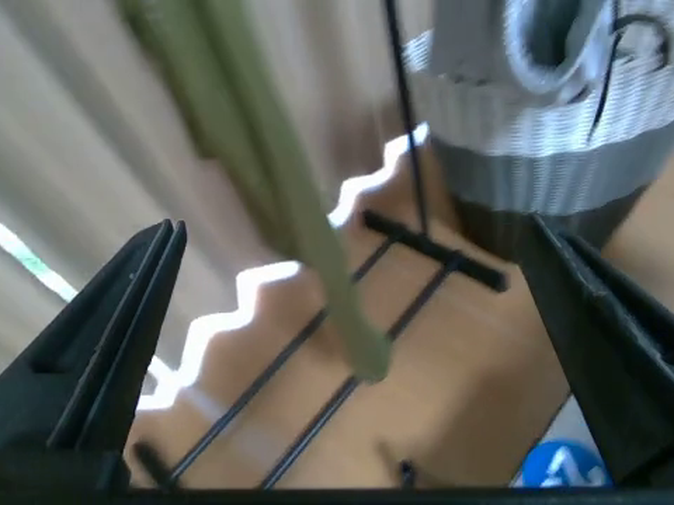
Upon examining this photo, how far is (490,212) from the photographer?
0.831 metres

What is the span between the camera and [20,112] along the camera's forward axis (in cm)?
55.7

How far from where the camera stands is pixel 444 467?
779mm

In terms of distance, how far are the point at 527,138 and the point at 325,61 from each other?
426 millimetres

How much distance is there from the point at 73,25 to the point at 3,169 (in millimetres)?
205

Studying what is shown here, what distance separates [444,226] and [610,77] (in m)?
0.523

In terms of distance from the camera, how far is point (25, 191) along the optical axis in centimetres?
60.0

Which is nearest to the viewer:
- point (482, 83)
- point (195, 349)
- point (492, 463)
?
point (482, 83)

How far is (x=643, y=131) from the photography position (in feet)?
2.165

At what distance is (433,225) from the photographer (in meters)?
1.067

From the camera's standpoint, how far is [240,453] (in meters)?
0.842

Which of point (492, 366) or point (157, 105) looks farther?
point (492, 366)

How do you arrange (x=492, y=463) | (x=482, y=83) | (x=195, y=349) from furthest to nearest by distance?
(x=195, y=349) > (x=492, y=463) > (x=482, y=83)

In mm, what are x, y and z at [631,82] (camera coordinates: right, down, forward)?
(369, -215, 589)

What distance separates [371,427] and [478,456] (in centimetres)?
18.7

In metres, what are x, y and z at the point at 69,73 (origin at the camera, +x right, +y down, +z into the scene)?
(-0.352, -0.236, 0.581)

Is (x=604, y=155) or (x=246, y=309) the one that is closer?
(x=604, y=155)

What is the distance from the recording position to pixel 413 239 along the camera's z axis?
103.6cm

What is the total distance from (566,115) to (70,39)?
64.0 centimetres

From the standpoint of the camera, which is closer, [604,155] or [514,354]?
[604,155]

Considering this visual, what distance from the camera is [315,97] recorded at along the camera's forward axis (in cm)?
89.7

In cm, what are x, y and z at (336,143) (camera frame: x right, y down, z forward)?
(-0.4, -23.7, 99.5)

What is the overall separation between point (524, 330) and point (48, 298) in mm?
838
